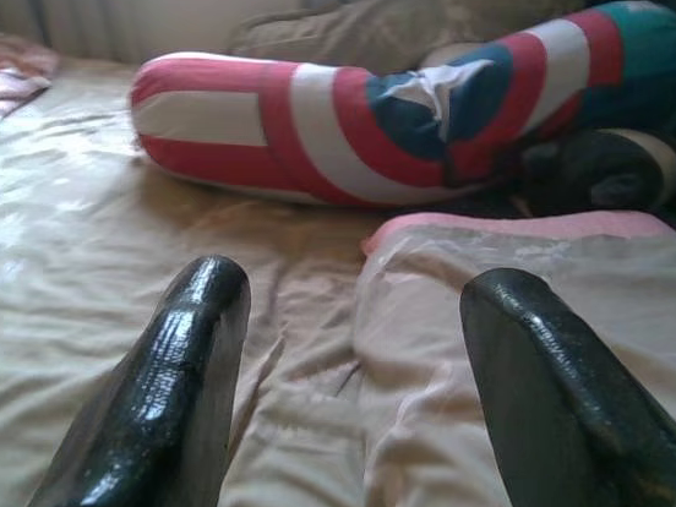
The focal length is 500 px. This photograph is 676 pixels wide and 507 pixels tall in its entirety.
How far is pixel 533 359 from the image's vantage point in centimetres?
7.4

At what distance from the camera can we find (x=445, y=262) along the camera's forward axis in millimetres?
491

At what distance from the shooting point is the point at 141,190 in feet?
2.59

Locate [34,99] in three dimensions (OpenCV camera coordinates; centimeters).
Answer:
(-66.9, -34.0, 107.8)

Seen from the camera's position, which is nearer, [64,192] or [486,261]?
[486,261]

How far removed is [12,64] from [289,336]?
3.399 ft

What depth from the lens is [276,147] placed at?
0.71 m

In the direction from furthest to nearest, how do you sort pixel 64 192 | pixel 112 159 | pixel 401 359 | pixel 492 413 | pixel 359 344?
pixel 112 159 > pixel 64 192 > pixel 359 344 > pixel 401 359 > pixel 492 413

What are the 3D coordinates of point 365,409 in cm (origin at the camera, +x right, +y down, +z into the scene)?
(2.3, 13.0, 41.0)

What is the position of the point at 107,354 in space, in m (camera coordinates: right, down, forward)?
(-0.230, 0.101, 0.487)

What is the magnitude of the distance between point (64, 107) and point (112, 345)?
786 millimetres

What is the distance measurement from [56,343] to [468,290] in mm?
501

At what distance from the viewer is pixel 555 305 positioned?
0.08m

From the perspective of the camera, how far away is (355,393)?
1.572ft

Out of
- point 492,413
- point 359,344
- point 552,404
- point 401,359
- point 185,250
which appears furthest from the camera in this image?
point 185,250

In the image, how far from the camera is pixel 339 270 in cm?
66.0

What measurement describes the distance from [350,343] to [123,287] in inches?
11.03

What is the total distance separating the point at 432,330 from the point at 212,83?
51.0 cm

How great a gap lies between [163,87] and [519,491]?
781 millimetres

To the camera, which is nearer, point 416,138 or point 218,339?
point 218,339

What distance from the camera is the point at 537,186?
2.299ft

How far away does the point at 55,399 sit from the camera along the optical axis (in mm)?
432

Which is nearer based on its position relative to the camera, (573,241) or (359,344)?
(359,344)
